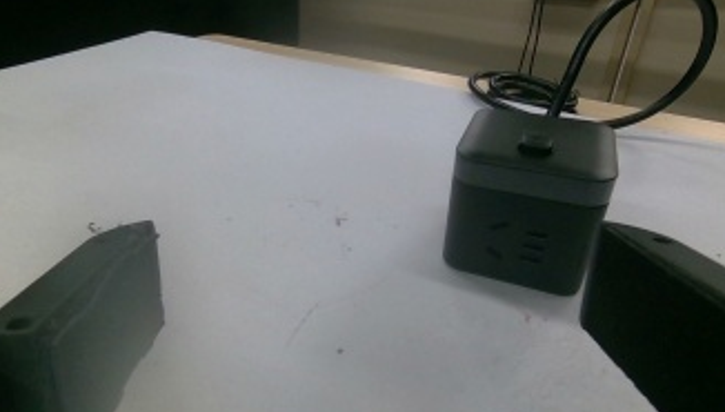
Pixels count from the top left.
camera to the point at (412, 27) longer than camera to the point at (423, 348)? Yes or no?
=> yes
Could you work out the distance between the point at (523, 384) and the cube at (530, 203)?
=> around 6.7 centimeters
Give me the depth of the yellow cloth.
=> no yellow cloth visible
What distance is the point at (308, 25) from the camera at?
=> around 171.2 centimeters
